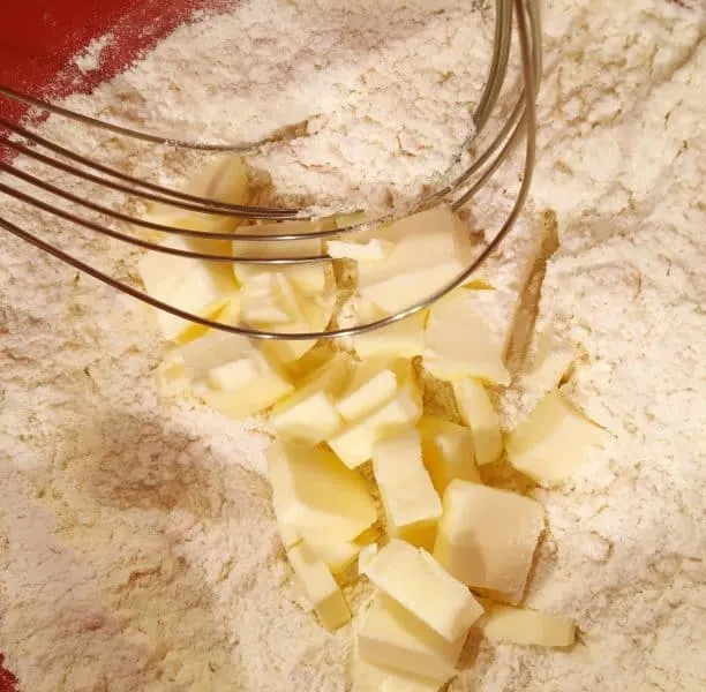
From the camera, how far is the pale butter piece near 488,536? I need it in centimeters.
Close to 18.4 cm.
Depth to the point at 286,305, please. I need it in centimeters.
Approximately 19.5 cm.
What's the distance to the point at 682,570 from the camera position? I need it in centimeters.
It's about 17.4 cm away.
